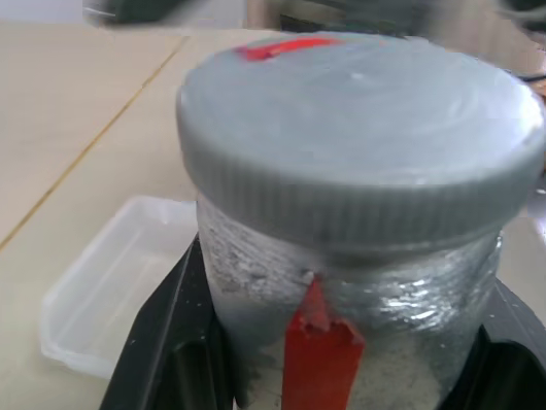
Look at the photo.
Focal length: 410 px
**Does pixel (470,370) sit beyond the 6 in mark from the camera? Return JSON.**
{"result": false}

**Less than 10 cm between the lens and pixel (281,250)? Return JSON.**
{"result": true}

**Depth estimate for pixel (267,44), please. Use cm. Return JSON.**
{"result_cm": 6.8}

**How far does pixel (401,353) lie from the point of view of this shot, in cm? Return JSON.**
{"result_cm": 5.6}

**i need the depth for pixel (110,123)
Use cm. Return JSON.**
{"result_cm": 43.5}

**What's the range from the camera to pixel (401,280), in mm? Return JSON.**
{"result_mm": 52}

